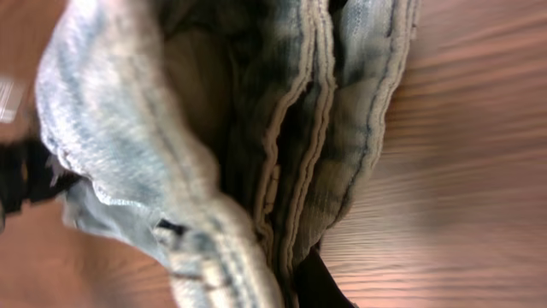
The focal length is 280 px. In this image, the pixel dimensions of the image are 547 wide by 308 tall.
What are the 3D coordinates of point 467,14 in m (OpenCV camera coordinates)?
(0.119, -0.084, 0.167)

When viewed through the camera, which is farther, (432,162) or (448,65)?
(432,162)

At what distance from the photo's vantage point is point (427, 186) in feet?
0.67

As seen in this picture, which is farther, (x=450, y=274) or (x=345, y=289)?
(x=345, y=289)

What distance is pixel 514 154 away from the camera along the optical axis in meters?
0.18

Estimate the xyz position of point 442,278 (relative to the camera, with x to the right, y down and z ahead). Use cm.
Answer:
(13.8, 10.1, 22.1)

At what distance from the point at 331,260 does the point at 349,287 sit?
3.1 centimetres

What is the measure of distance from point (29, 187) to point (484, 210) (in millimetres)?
407

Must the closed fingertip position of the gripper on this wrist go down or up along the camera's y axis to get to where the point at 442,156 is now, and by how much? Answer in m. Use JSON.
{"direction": "up", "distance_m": 0.032}

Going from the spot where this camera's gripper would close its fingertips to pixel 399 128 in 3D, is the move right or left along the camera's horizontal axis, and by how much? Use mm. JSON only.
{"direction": "right", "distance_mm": 94}

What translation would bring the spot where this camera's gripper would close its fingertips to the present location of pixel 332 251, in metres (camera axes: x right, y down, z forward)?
(0.058, 0.056, 0.162)

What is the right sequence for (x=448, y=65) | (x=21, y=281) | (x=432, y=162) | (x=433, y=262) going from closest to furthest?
(x=448, y=65)
(x=432, y=162)
(x=433, y=262)
(x=21, y=281)

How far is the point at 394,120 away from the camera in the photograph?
202 mm

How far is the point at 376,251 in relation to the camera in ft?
0.78

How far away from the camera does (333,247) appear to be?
25.5 cm

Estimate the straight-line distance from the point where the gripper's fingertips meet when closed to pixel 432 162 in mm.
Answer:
159

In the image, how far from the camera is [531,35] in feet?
0.52

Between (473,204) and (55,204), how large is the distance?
1.860ft

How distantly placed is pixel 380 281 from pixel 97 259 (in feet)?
1.43

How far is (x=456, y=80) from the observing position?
17.9cm

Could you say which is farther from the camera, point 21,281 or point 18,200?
point 21,281

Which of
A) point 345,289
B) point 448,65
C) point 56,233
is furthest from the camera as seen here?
point 56,233

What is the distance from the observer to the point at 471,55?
172mm

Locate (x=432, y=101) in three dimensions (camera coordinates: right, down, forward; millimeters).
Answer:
(110, -35, 188)

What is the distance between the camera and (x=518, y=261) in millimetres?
194

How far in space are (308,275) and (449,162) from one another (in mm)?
176
